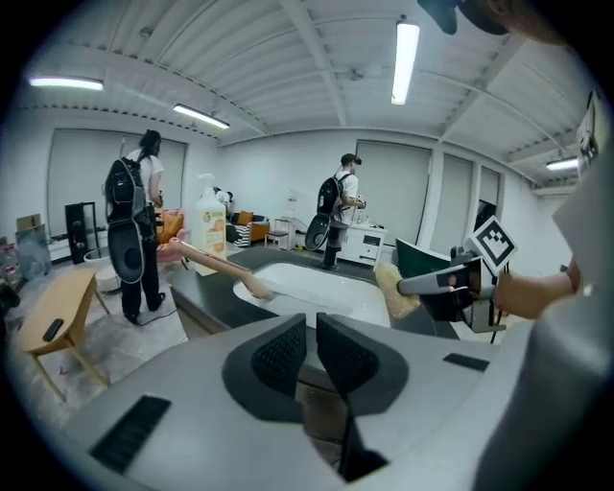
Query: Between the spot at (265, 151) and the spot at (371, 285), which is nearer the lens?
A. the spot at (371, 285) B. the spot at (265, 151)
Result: A
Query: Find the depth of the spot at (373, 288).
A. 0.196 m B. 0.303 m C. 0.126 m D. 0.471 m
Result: D
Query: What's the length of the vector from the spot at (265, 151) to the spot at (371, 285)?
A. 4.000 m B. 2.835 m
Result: A
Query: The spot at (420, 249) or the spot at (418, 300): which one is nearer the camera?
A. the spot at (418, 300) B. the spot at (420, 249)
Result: A
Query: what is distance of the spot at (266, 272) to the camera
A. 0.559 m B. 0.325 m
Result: A
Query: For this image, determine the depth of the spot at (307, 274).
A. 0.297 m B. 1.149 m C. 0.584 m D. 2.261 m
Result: C
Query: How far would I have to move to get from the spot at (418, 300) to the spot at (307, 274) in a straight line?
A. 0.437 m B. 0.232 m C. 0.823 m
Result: A
